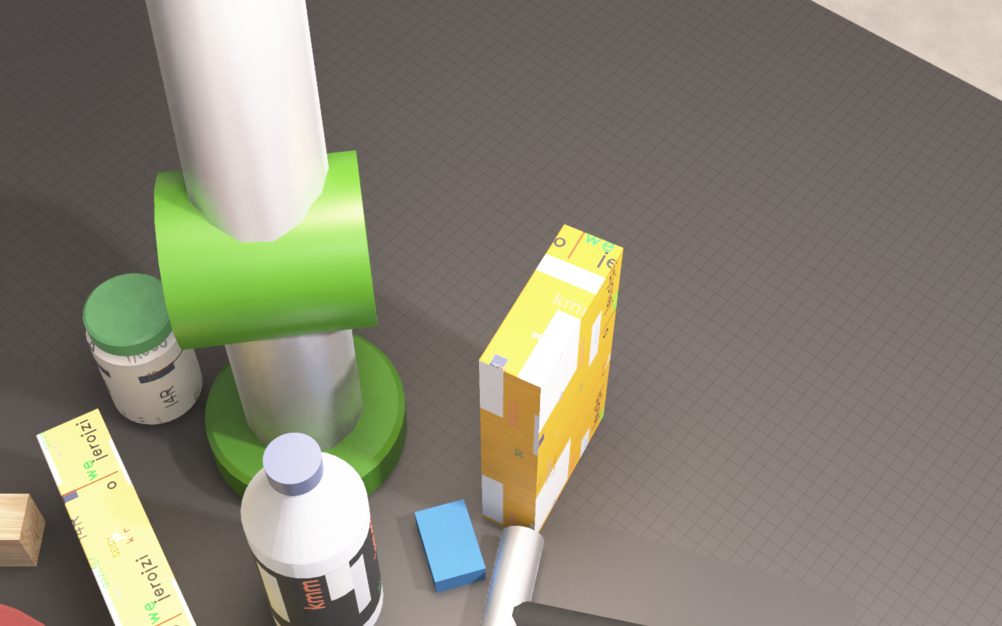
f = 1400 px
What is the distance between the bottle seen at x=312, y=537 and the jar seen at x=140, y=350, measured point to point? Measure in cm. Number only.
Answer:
19.9
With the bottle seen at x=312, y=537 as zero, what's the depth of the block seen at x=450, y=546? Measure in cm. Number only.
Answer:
12.8
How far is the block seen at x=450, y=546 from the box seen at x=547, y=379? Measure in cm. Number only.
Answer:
17.5
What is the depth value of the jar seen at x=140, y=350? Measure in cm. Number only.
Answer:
85.9
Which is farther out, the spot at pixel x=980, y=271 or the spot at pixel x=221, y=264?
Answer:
spot at pixel x=980, y=271
